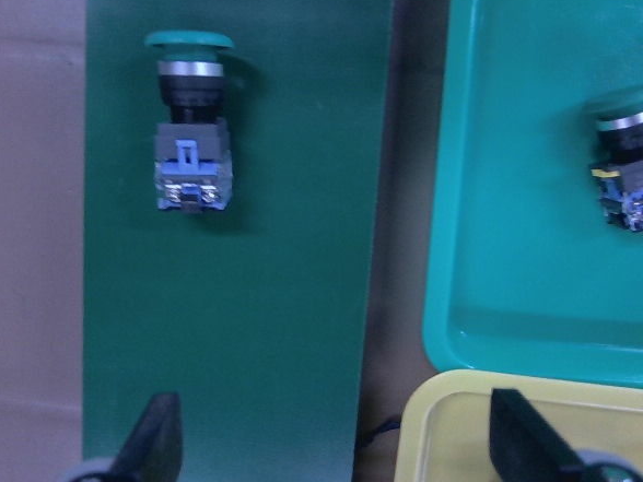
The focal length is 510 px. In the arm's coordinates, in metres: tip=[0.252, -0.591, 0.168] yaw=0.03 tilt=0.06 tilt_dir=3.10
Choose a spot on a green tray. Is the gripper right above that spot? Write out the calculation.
Green tray: at (535, 282)
Spot straight below the gripper: (330, 316)
Offset right in the picture ≈ 0.129 m
Offset up in the picture ≈ 0.002 m
Picture right, in the arm's axes = (cos(yaw), sin(yaw)) = (cos(0.03), sin(0.03)) = (1.000, 0.030)
Picture up, in the arm's axes = (-sin(yaw), cos(yaw)) = (-0.030, 1.000)
Move = offset right * picture right + offset up * picture up = 0.129 * (1.000, 0.030) + 0.002 * (-0.030, 1.000) = (0.129, 0.006) m
Goal = tip + move = (0.252, -0.591) + (0.129, 0.006) = (0.381, -0.585) m
Length of the move = sqrt(0.129^2 + 0.006^2) = 0.129 m
Lined up (within 0.02 m)? 0.129 >= 0.02, so no
